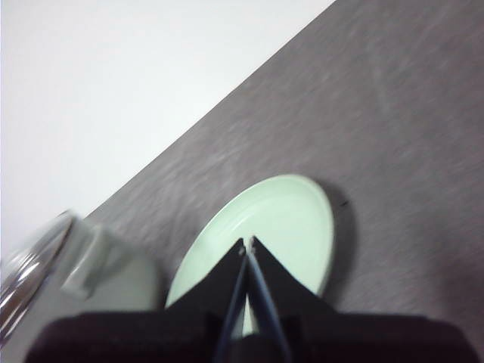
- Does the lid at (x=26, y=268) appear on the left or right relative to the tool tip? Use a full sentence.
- The lid at (x=26, y=268) lies to the gripper's left.
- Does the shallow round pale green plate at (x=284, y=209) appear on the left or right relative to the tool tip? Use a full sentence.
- The shallow round pale green plate at (x=284, y=209) lies to the gripper's right.
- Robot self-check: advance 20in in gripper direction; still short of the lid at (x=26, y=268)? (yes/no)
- no
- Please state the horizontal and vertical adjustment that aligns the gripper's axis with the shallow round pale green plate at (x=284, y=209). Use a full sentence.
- The alignment correction needed for the shallow round pale green plate at (x=284, y=209) in the end effector's frame is 0.038m right and 0.079m down.
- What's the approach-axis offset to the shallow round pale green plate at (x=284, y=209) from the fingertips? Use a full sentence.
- Depth-wise, along the approach, the shallow round pale green plate at (x=284, y=209) lies in front of the fingers by 0.194m.
